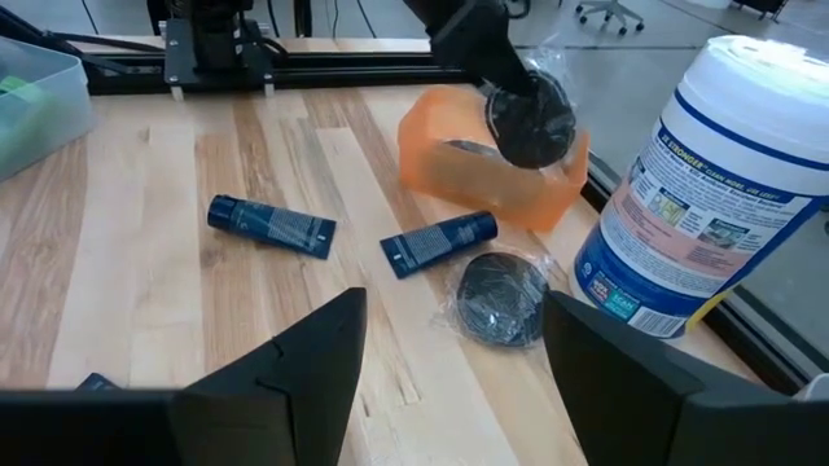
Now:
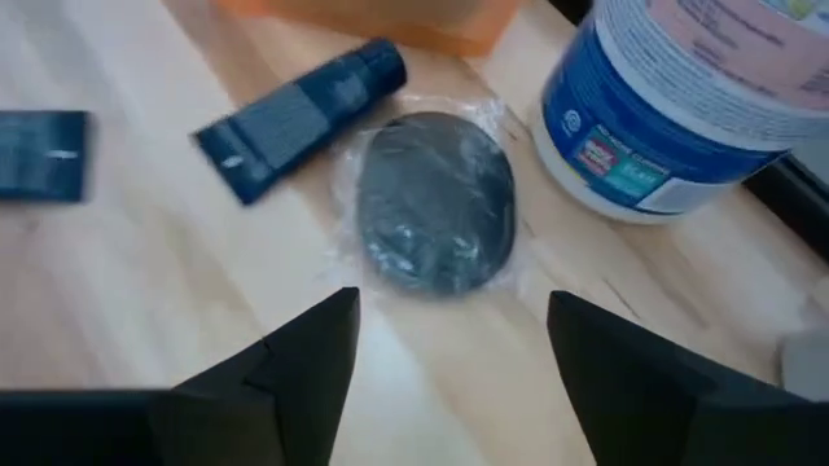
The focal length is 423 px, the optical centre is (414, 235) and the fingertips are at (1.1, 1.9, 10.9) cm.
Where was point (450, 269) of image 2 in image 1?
[504, 332]
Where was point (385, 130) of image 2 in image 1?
[480, 257]
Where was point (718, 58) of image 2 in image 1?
[647, 240]
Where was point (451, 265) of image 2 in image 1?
[505, 330]
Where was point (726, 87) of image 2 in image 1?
[653, 254]
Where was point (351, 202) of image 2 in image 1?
[455, 290]
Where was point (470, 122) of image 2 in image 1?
[531, 263]
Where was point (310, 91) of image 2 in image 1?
[443, 229]
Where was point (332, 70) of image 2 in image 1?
[457, 221]
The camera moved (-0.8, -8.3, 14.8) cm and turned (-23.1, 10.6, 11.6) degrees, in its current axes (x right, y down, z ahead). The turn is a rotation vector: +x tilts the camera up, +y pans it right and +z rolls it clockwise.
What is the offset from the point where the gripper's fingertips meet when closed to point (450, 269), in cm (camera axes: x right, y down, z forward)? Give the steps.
Same point in image 1: (504, 332)
Lens distortion: small
With the camera's turn undone = (504, 332) rotated by (23.1, -10.6, -11.6) degrees = (424, 148)
Parallax in y = 148 - 269 = -121 px
Pixels from centre = 148 - 235 = -87 px
Depth = (focal length * move down - pixels from centre * move ahead) / parallax = (423 * (-8.3) - (-87) * 14.8) / (-121) = (-3510.9 - (-1287.6)) / (-121) = -2223.3 / (-121) = 18.4 cm
Right of the camera = (x - centre x) * depth / focal length = (450 - 414) * 18.4 / 423 = 1.6 cm
Down from the camera = (y - centre y) * depth / focal length = (269 - 235) * 18.4 / 423 = 1.5 cm
Offset = (right, down, depth) - fingertips = (1.6, 1.5, 18.4) - (1.1, 1.9, 10.9) = (0.5, -0.4, 7.5) cm
Between the fingers? no
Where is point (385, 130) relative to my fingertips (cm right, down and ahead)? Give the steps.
Same point in image 1: (480, 257)
Lens distortion: small
With the camera's turn undone = (480, 257) rotated by (23.1, -10.6, -11.6) degrees = (387, 75)
Parallax in y = 75 - 130 = -55 px
Pixels from centre = 75 - 235 = -160 px
Depth = (focal length * move down - pixels from centre * move ahead) / parallax = (423 * (-8.3) - (-160) * 14.8) / (-55) = (-3510.9 - (-2368)) / (-55) = -1142.9 / (-55) = 20.8 cm
Right of the camera = (x - centre x) * depth / focal length = (385 - 414) * 20.8 / 423 = -1.4 cm
Down from the camera = (y - centre y) * depth / focal length = (130 - 235) * 20.8 / 423 = -5.2 cm
Offset = (right, down, depth) - fingertips = (-1.4, -5.2, 20.8) - (1.1, 1.9, 10.9) = (-2.5, -7.1, 9.9) cm
Between the fingers? no
